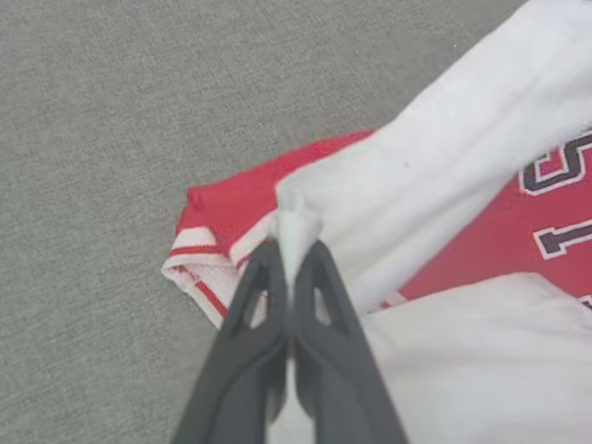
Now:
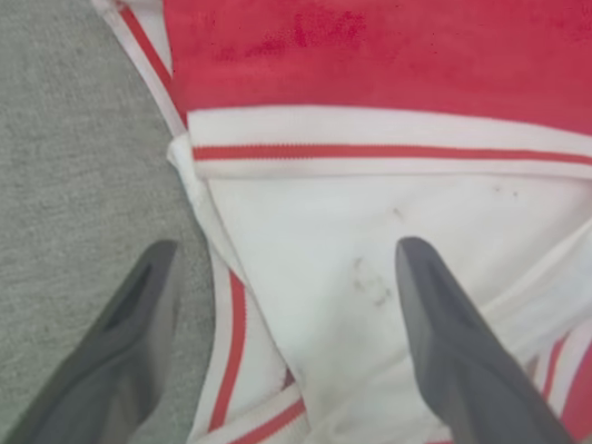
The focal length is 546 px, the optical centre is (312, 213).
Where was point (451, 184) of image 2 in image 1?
[476, 389]
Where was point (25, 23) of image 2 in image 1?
[124, 304]
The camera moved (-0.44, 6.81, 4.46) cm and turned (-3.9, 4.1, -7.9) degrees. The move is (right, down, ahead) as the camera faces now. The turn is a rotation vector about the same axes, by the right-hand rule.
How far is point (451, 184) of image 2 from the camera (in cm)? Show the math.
Same point in image 1: (476, 389)
Lens distortion: small
With the camera's turn undone = (476, 389) rotated by (3.9, -4.1, 7.9) degrees = (409, 364)
Parallax in y = 364 − 184 = 180 px
Pixels from centre = 364 − 213 = 151 px
Depth = (focal length × move down − pixels from centre × move ahead) / parallax = (546 × 6.81 − 151 × 4.46) / 180 = (3718.26 − 673.46) / 180 = 3044.8 / 180 = 16.9 cm
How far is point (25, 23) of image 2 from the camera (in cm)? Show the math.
Same point in image 1: (124, 304)
Lens distortion: small
With the camera's turn undone = (124, 304) rotated by (3.9, -4.1, 7.9) degrees = (72, 238)
Parallax in y = 238 − 23 = 215 px
Pixels from centre = 238 − 213 = 25 px
Depth = (focal length × move down − pixels from centre × move ahead) / parallax = (546 × 6.81 − 25 × 4.46) / 215 = (3718.26 − 111.5) / 215 = 3606.76 / 215 = 16.8 cm
